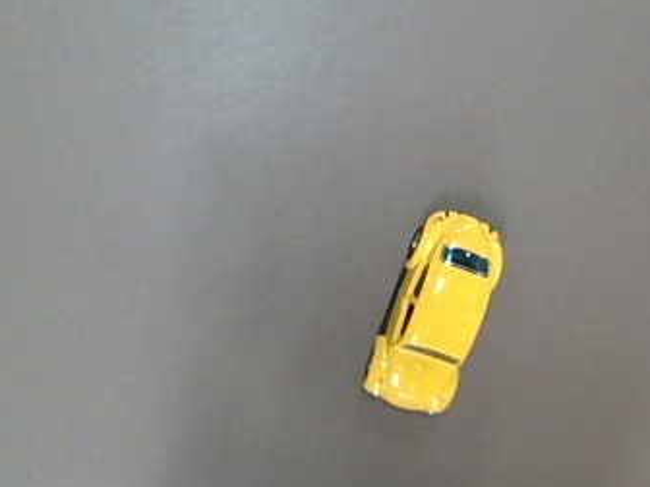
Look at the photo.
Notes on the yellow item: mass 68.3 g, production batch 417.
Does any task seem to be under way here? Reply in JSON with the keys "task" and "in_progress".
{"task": "none clearly visible", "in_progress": false}
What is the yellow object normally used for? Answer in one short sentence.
It is a toy for playing with, usually by rolling it along.
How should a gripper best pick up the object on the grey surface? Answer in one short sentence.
Grip it gently across its two long sides, as it may roll if pushed.
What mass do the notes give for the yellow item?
68.3 g
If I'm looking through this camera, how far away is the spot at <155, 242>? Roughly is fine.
39 centimetres
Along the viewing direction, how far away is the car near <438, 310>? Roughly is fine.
37 centimetres
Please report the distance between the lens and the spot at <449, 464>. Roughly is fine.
42 centimetres
